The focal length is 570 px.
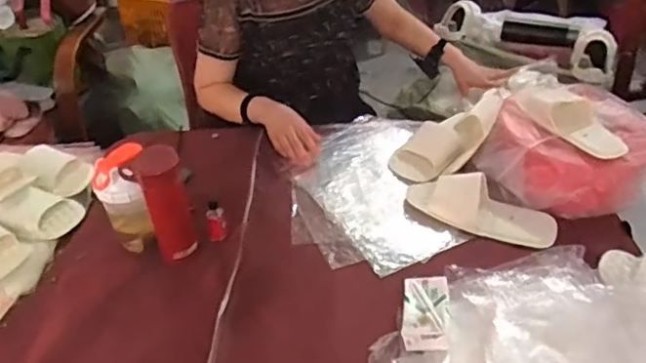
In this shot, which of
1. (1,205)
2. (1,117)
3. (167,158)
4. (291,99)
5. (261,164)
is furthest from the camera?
(1,117)

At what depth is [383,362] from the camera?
80.0 cm

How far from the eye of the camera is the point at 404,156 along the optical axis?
43.93 inches

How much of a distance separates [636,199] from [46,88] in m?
1.554

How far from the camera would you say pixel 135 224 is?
973 mm

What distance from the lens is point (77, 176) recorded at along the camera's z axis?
3.626 feet

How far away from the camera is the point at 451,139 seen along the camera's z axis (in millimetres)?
1096

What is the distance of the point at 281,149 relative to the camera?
1136 mm

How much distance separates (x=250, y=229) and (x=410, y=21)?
0.680 m

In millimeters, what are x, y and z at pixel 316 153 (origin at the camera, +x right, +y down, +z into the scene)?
(-13, -55, 1135)

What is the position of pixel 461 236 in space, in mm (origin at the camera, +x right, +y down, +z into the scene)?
(234, 93, 970)

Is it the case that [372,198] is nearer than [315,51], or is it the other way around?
[372,198]

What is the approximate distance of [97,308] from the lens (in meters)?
0.902

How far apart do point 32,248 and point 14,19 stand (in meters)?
0.941

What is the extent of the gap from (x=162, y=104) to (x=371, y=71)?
39.07 inches

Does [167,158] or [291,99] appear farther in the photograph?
[291,99]

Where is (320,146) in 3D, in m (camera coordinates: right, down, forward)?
(-0.005, -0.070, 1.159)

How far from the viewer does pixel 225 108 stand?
4.057 ft

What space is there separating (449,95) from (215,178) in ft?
2.126

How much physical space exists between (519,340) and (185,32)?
0.960 m

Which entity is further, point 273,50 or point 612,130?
point 273,50

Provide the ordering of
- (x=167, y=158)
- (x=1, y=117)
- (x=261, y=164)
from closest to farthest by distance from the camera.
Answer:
(x=167, y=158) < (x=261, y=164) < (x=1, y=117)

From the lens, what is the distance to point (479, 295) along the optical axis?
2.791ft
